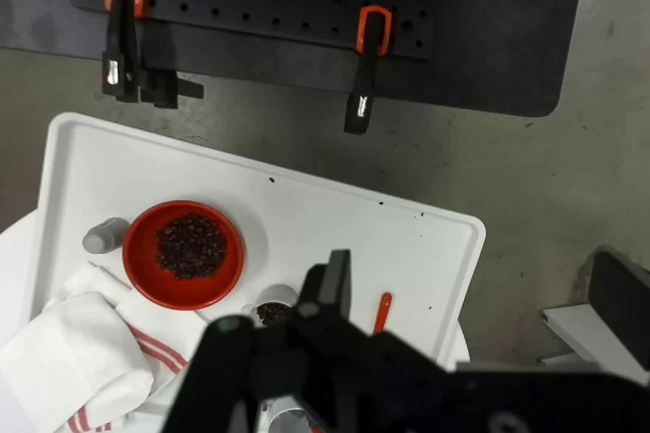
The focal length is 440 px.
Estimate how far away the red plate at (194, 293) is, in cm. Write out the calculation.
True size ≈ 16.7 cm
Edge pixels: (123, 255), (242, 255)
Apparent size = 242 - 123 = 119 px
Depth = focal length * true size / apparent size = 440 * 16.7 / 119 = 61.7 cm
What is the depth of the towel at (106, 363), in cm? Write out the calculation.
True size ≈ 20.0 cm
Edge pixels: (47, 305), (144, 400)
Apparent size = sqrt((144 - 47)^2 + (400 - 305)^2) = 136 px
Depth = focal length * true size / apparent size = 440 * 20.0 / 136 = 64.7 cm
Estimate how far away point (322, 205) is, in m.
0.698
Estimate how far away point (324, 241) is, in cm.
71.0
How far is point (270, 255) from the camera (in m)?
0.706
